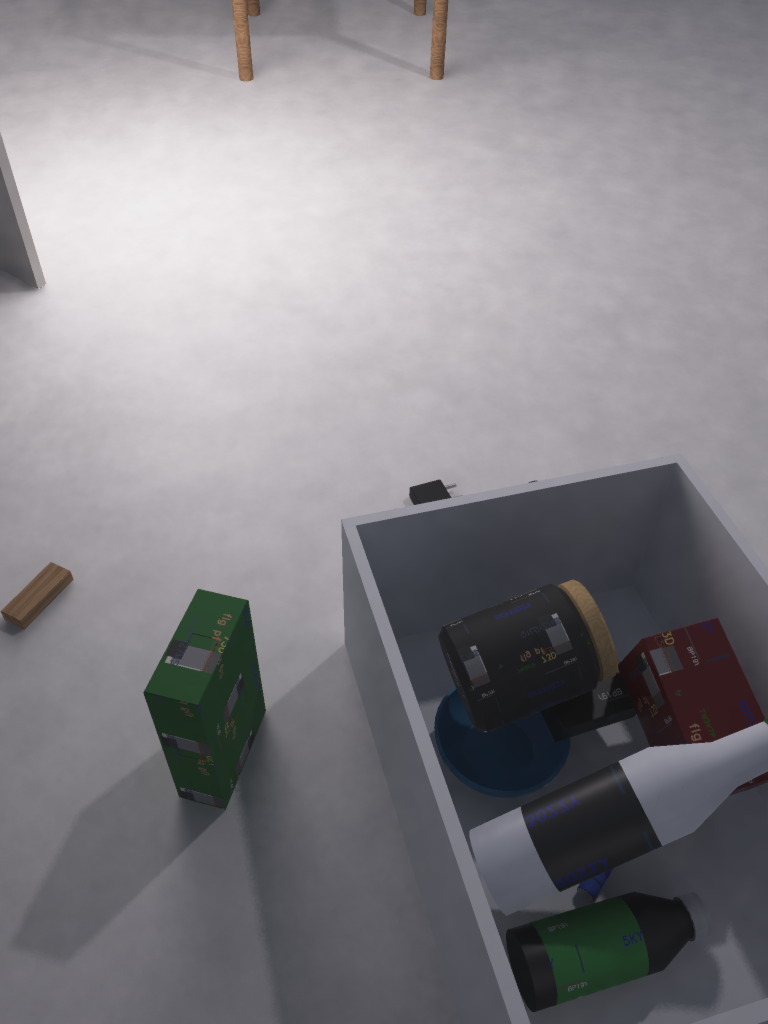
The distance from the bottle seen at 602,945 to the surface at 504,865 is 8.6 centimeters.
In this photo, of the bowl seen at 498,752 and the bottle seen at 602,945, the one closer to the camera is the bottle.
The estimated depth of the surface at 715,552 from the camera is 71.0 centimeters.
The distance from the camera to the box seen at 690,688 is 63.4 centimeters.
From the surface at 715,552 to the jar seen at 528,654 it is 19.3 centimeters.
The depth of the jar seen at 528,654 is 63.8 centimeters.
